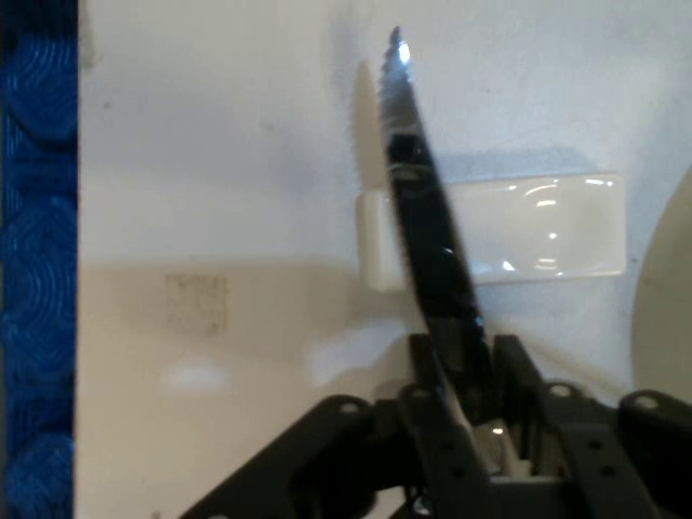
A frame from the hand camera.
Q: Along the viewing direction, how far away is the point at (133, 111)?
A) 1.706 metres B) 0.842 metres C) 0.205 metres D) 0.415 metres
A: C
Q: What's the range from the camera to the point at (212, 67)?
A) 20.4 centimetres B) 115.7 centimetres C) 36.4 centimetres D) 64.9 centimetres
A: A
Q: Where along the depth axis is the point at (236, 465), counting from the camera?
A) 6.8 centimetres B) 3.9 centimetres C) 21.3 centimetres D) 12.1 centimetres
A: C
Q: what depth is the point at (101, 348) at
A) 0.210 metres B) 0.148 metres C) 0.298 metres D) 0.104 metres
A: A
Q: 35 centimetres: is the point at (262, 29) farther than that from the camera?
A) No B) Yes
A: A
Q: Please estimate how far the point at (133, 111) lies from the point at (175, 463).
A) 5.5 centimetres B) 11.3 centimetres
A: B
